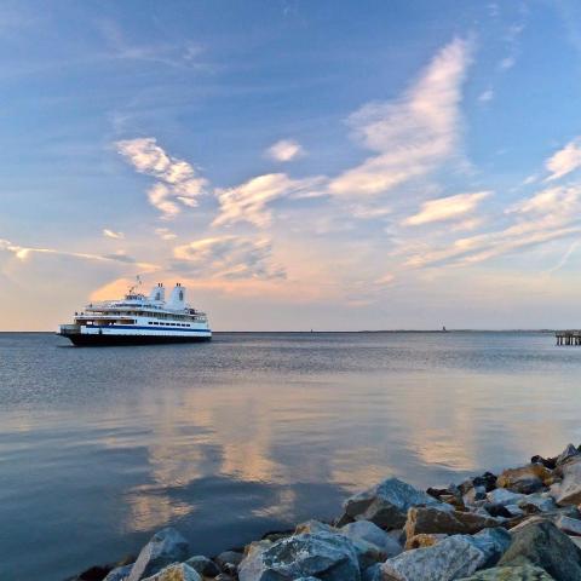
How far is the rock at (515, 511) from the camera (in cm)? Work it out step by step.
Edge pixels: (506, 511), (524, 511)
Physical size ≈ 31.1 cm
Size in pixels = 524 - 506 = 18 px
Focal length ≈ 610 px
Depth = focal length × physical size / size in pixels = 610 × 31.1 / 18 = 1053.9 cm
